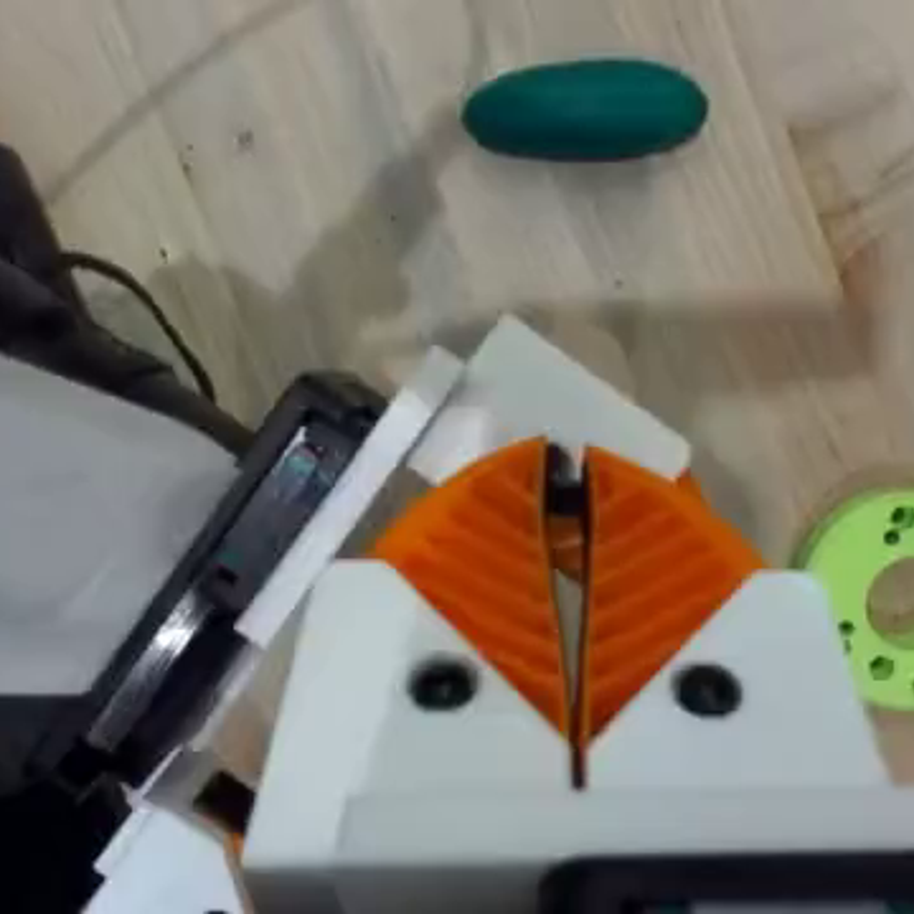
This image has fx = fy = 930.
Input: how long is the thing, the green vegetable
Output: Tip to tip, the green vegetable measures about 3.6 inches.
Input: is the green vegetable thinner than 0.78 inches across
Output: No
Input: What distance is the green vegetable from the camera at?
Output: Measured from the camera, the green vegetable is 13.1 inches away.
